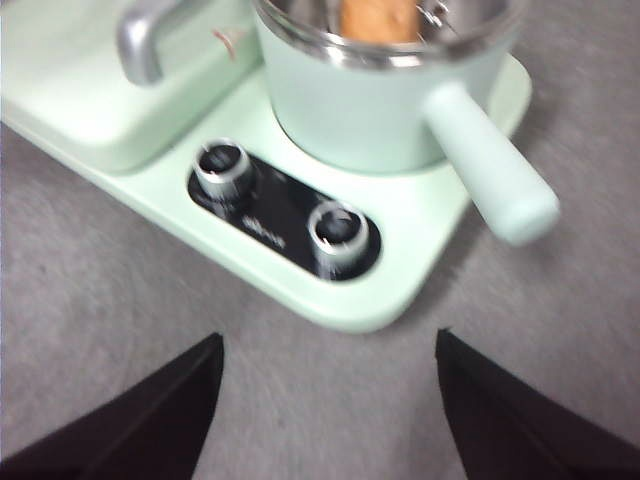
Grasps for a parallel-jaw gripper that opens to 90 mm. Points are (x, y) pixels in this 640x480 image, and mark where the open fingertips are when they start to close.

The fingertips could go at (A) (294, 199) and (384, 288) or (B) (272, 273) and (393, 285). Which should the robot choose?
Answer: A

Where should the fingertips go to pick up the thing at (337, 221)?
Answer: [[293, 240], [384, 242]]

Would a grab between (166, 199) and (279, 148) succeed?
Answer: No

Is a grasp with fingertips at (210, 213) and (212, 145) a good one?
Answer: Yes

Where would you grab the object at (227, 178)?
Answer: [[215, 135], [226, 224]]

